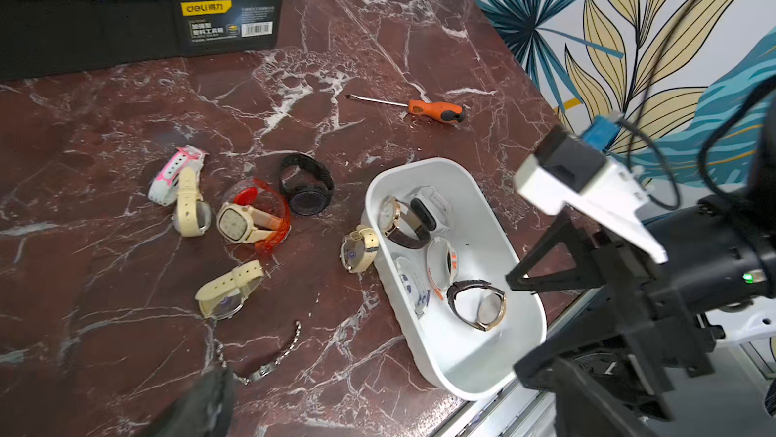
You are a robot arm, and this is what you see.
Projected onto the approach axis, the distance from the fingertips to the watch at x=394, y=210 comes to 290 mm.
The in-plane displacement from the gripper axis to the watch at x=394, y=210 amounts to 3 mm to the right and 114 mm down.
